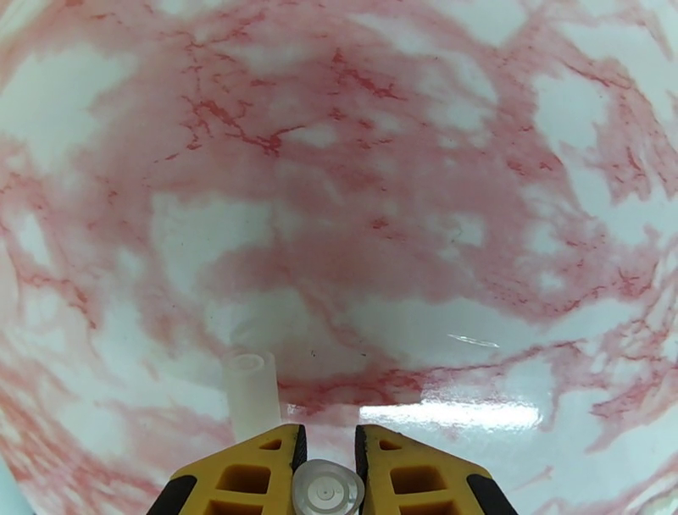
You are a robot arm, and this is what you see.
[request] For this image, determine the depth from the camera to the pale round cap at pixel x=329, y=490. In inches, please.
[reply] 2.4 inches
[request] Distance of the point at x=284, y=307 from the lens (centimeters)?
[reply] 9.6 centimeters
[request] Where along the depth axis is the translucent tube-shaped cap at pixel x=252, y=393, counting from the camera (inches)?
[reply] 4.1 inches
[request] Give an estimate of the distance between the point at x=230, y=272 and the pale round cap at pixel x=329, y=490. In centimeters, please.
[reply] 6.1 centimeters
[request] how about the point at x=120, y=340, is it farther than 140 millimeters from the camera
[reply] No
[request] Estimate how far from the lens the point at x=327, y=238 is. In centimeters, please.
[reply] 9.1 centimeters
